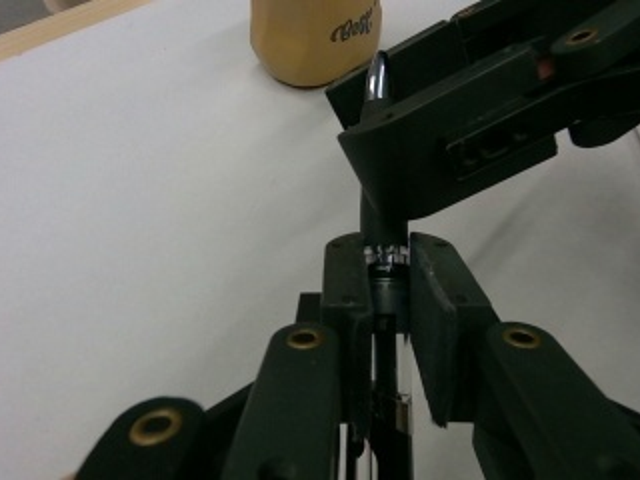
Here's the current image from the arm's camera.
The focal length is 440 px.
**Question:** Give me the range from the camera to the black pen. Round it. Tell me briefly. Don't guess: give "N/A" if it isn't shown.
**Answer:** The camera is separated from the black pen by 9 cm.

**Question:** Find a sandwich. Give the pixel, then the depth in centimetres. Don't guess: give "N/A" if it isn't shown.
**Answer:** N/A

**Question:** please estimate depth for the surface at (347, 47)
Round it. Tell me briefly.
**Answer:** The surface at (347, 47) has a depth from the camera of 26 cm.

